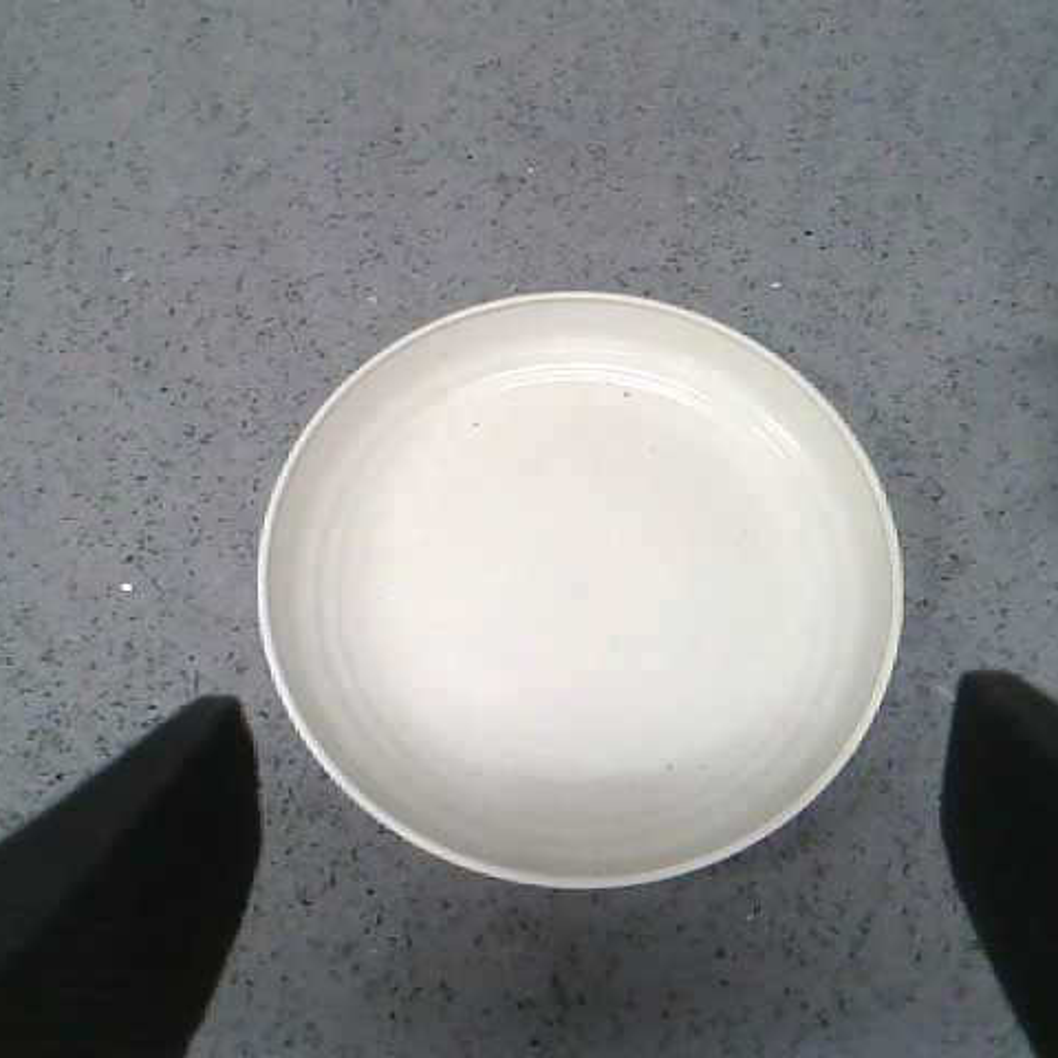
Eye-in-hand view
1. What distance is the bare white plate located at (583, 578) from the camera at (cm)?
35 cm
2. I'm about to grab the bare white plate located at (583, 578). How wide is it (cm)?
19 cm
